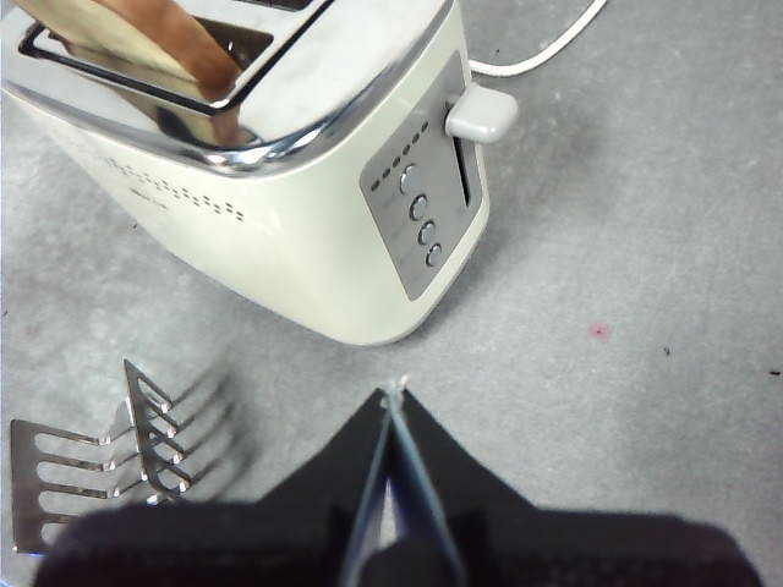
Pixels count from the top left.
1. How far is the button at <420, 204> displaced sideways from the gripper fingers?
For the button at <420, 204>: 10 millimetres right.
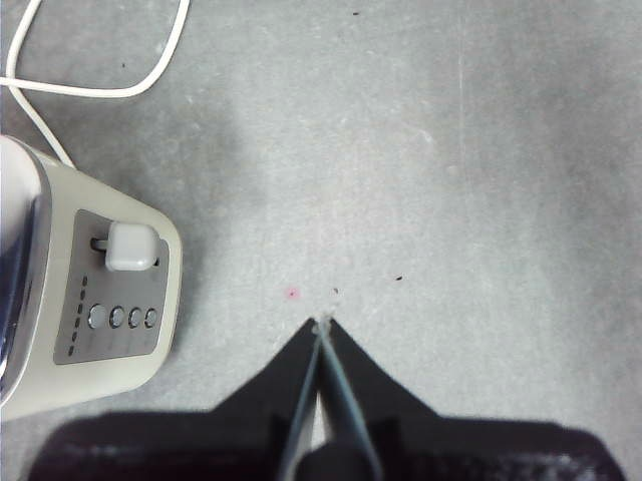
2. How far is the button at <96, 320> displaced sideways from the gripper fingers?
For the button at <96, 320>: 135 millimetres left.
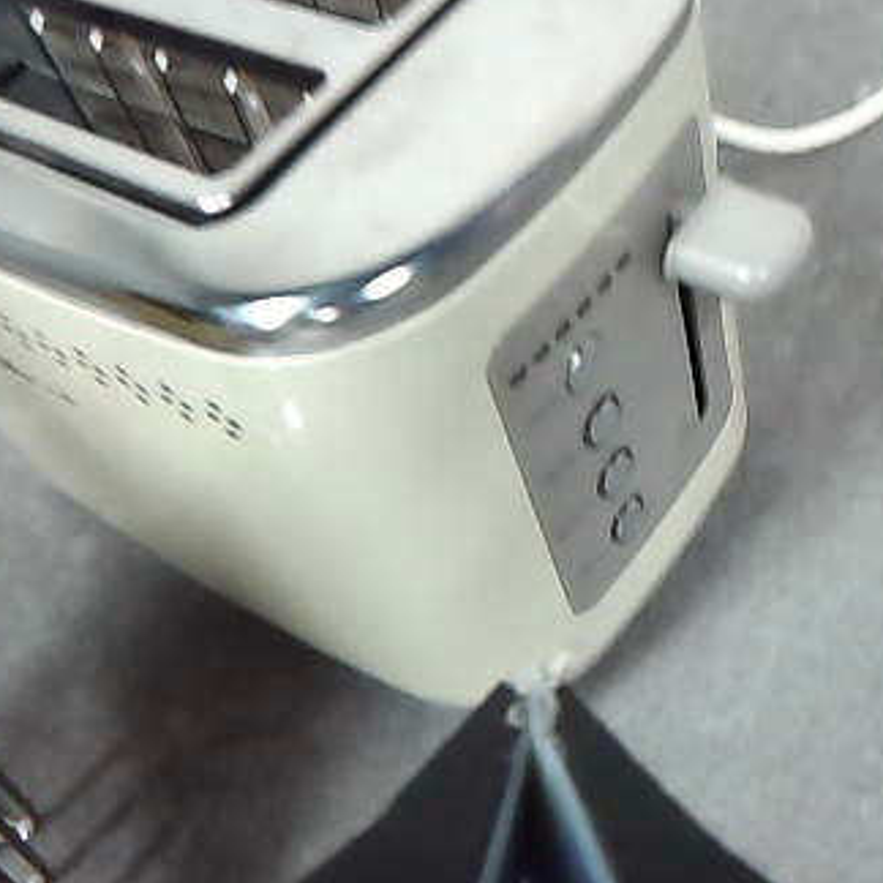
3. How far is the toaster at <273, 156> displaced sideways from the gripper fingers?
For the toaster at <273, 156>: 56 millimetres left.
